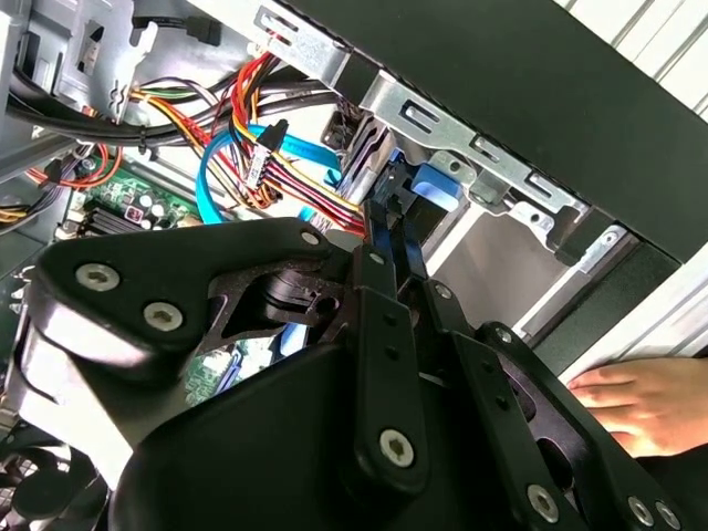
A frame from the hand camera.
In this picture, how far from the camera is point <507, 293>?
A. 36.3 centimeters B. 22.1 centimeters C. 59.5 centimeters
B.
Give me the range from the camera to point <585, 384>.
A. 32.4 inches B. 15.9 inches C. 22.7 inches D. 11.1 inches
B.
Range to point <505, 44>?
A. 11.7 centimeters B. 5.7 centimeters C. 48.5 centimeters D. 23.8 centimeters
A.
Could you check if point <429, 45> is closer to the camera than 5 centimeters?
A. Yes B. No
B.
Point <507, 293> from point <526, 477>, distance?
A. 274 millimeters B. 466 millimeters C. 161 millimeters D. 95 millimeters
C.
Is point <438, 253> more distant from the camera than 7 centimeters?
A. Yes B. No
A.
